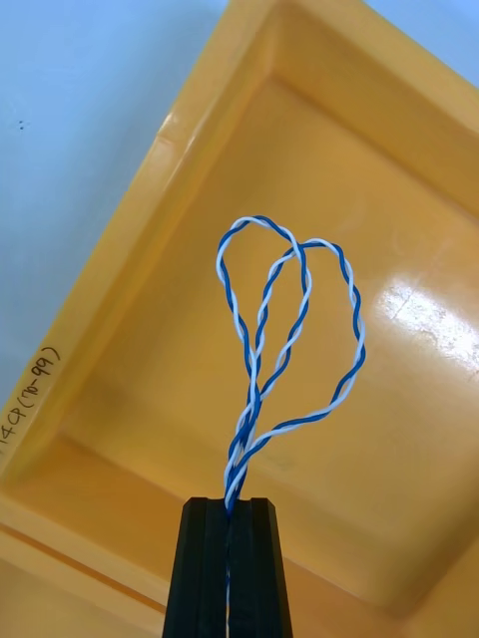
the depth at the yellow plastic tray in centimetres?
23.5

